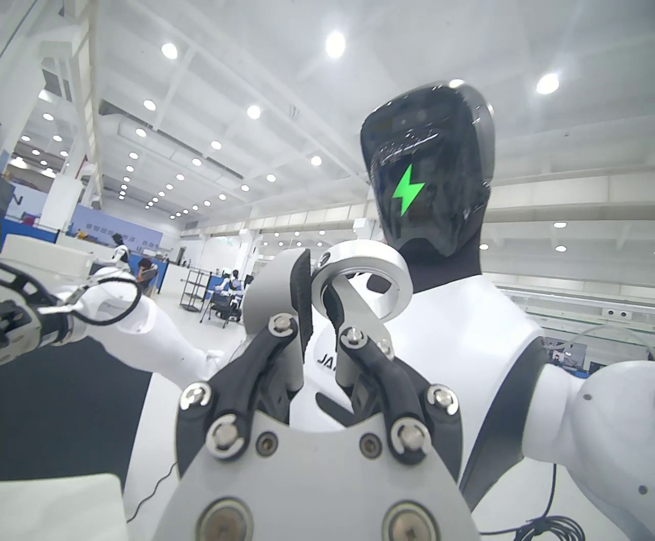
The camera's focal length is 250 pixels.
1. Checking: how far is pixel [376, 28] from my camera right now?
140.0 in
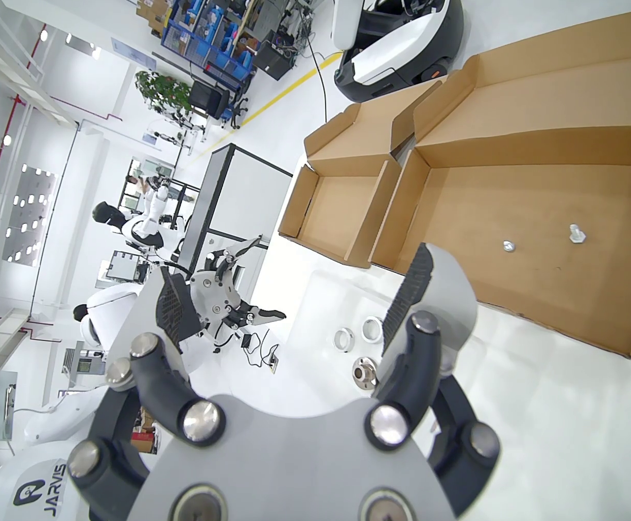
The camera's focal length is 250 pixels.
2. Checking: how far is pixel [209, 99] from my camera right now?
137.2 in
